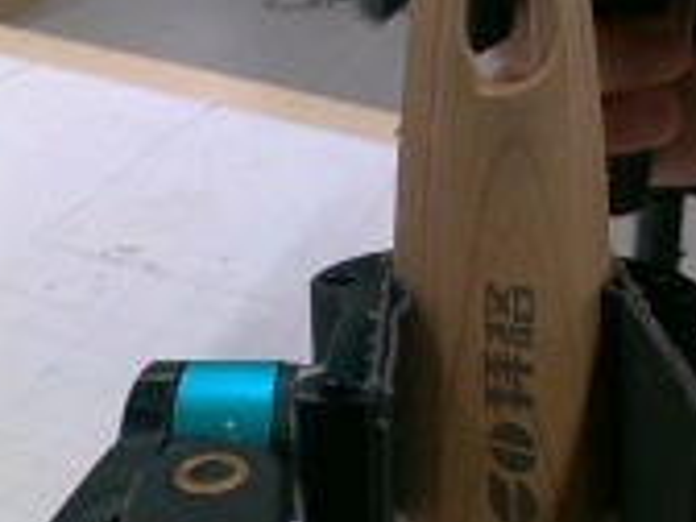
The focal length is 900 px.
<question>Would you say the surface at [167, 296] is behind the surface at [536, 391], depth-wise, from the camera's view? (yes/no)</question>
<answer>Yes</answer>
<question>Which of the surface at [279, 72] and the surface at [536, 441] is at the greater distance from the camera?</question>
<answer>surface at [279, 72]</answer>
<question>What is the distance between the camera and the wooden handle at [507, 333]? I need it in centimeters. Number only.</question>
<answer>8.1</answer>
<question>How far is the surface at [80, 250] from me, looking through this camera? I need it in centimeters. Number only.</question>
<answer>40.0</answer>
